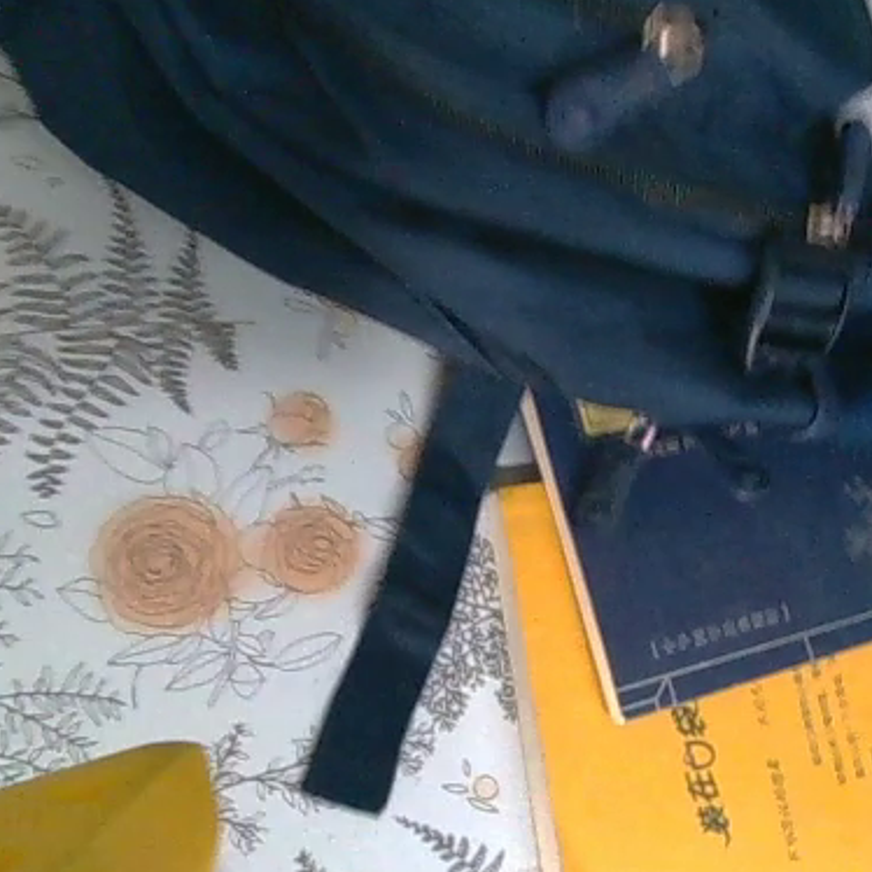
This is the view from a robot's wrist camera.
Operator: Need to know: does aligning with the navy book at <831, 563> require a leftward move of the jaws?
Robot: No.
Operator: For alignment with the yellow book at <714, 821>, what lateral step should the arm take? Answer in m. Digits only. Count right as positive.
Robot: 0.052
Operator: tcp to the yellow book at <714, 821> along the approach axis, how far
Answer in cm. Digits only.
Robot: 12.9
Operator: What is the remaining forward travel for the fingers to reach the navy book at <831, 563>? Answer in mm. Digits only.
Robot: 176
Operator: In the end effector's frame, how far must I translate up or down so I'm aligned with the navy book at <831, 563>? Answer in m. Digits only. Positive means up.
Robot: -0.088
